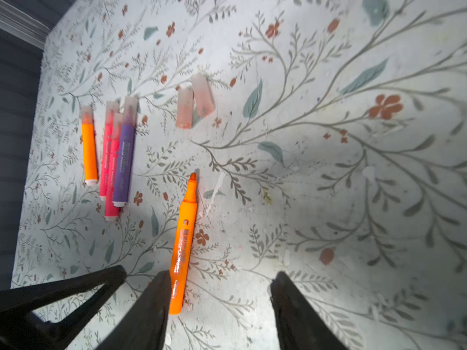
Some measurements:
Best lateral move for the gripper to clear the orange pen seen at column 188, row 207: right.
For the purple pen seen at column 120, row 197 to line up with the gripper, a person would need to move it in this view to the right.
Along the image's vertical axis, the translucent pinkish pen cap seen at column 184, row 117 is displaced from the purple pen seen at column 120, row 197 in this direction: up.
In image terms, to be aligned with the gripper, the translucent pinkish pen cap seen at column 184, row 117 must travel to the right.
